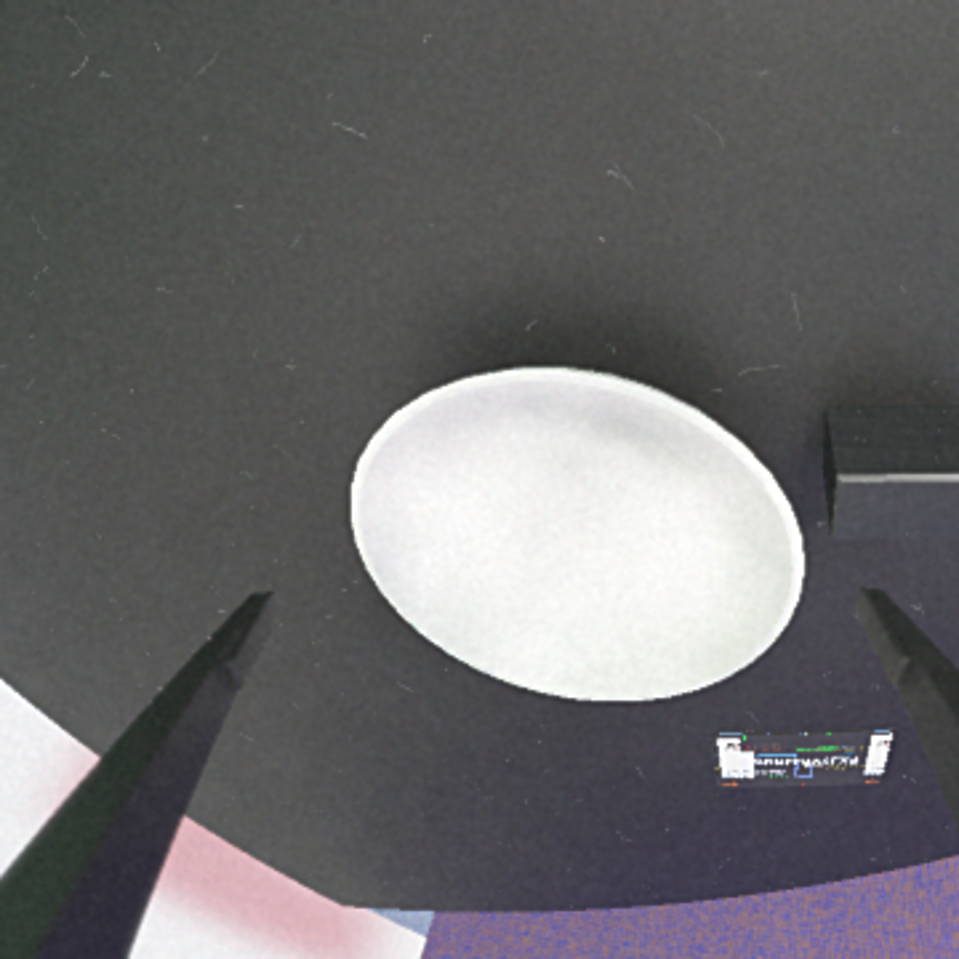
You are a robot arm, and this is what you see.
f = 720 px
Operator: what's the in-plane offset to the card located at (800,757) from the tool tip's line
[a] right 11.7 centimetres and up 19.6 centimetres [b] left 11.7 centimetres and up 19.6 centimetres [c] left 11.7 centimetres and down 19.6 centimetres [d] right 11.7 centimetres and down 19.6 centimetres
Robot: [d] right 11.7 centimetres and down 19.6 centimetres
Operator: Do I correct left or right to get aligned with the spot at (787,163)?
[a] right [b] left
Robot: [a] right
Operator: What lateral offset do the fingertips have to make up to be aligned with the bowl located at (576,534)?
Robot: right 0.5 centimetres
